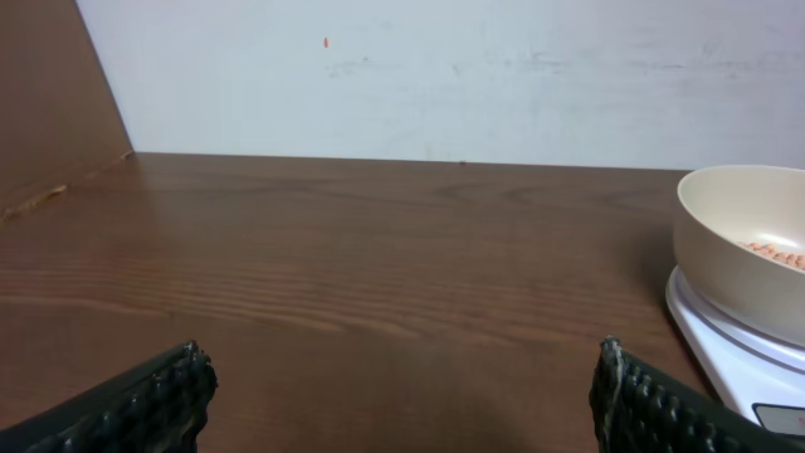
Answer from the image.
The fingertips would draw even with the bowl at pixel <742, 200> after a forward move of 10 in.
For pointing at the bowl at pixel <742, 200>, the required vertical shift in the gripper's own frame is down.
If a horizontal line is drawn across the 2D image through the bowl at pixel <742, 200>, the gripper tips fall below it.
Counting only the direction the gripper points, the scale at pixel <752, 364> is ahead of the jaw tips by 5 in.
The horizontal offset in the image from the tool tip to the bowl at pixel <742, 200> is 11 in right.
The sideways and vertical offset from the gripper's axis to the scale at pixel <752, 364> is 9 in right and 5 in down.
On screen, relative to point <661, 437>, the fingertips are higher.
